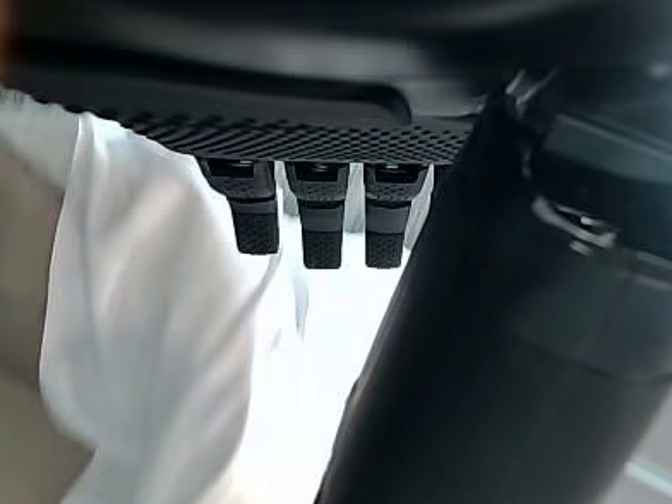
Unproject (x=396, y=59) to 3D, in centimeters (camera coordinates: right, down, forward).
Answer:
(0.7, -2.2, 6.0)

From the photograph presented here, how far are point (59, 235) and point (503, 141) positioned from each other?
0.42m

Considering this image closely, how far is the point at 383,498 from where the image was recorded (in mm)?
79

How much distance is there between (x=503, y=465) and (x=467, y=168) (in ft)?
0.14

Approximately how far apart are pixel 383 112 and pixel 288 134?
21 mm

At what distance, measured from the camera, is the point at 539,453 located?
0.225ft

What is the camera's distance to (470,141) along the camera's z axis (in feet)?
0.21

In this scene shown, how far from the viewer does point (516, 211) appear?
6.0 centimetres

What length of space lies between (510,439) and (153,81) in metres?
0.07

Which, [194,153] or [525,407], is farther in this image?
[194,153]

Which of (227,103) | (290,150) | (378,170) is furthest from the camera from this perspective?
(378,170)

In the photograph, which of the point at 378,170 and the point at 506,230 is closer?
the point at 506,230

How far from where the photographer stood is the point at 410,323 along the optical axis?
7.3cm

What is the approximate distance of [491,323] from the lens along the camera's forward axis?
65 millimetres

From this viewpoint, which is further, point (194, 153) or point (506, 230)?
point (194, 153)

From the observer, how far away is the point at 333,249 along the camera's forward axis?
0.629 feet

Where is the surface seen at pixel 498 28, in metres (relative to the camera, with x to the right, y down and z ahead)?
(0.018, -0.024, 0.055)

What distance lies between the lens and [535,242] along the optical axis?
0.06m

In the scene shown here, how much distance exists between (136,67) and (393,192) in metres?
0.09

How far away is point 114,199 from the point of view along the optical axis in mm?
399

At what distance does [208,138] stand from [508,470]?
0.245 ft

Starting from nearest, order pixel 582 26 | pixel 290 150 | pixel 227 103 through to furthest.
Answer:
1. pixel 582 26
2. pixel 227 103
3. pixel 290 150

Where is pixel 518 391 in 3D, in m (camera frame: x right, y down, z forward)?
(0.024, 0.018, 0.066)
